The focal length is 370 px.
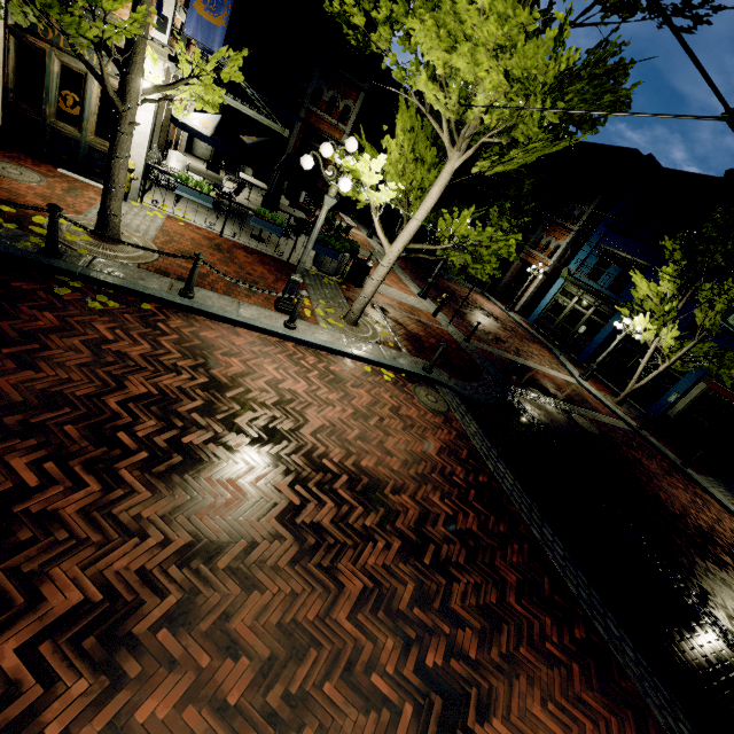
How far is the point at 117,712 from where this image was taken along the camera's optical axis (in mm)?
2400

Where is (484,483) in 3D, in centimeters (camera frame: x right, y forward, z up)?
(214, 669, -212)

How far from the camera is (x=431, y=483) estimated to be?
595 centimetres

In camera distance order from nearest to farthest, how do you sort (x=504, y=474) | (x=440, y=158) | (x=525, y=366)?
(x=504, y=474), (x=525, y=366), (x=440, y=158)

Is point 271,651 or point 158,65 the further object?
point 158,65

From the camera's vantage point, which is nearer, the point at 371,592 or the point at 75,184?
the point at 371,592

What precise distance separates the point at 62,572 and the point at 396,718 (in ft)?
9.70

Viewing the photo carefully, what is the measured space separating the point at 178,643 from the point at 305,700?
1.10 m

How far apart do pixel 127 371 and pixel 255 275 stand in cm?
499

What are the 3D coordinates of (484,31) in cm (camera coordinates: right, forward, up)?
(161, 502, 458)

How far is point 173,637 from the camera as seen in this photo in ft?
9.34

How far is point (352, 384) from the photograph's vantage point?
734 centimetres

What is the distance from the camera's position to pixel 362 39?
6492 millimetres

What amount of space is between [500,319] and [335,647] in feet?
70.5

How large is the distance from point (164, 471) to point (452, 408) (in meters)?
6.28

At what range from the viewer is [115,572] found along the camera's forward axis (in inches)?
118

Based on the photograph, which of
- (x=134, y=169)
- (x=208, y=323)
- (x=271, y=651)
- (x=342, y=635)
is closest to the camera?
(x=271, y=651)

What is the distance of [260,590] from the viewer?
11.2 ft

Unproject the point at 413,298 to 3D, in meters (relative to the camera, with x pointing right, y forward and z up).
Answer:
(1.93, 15.24, 2.83)

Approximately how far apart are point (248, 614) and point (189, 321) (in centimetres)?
484

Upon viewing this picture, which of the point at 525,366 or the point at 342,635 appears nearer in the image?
the point at 342,635

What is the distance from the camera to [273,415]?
5473mm

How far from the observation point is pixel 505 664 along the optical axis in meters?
3.97
